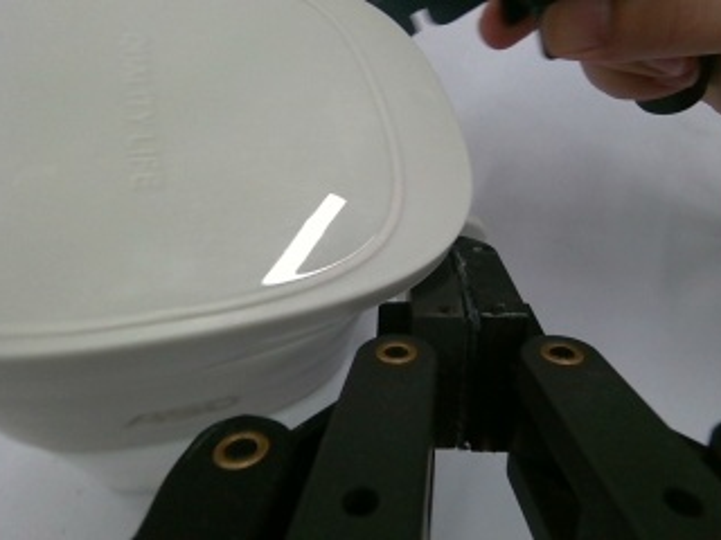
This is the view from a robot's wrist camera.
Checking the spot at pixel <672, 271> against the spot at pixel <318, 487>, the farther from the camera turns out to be the spot at pixel <672, 271>.
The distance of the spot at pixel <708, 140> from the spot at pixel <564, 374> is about 0.313 meters.
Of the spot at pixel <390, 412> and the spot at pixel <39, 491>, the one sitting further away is the spot at pixel <39, 491>.
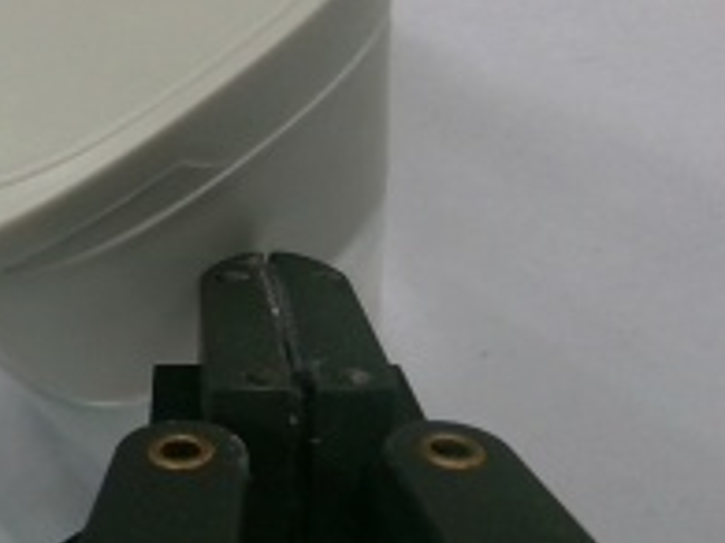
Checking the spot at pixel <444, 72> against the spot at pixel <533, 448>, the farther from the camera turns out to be the spot at pixel <444, 72>.
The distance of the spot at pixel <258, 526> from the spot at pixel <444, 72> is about 0.181 meters.
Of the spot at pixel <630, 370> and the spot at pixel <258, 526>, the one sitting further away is the spot at pixel <630, 370>.
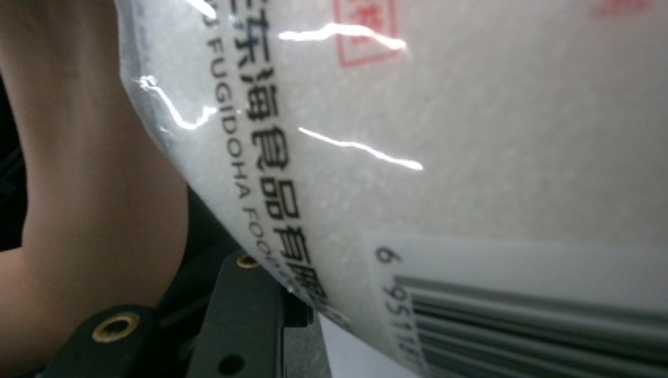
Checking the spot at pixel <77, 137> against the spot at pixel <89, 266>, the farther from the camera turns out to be the spot at pixel <89, 266>.
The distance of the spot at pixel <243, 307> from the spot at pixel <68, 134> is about 0.167 meters.
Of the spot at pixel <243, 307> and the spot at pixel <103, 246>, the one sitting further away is the spot at pixel <103, 246>.
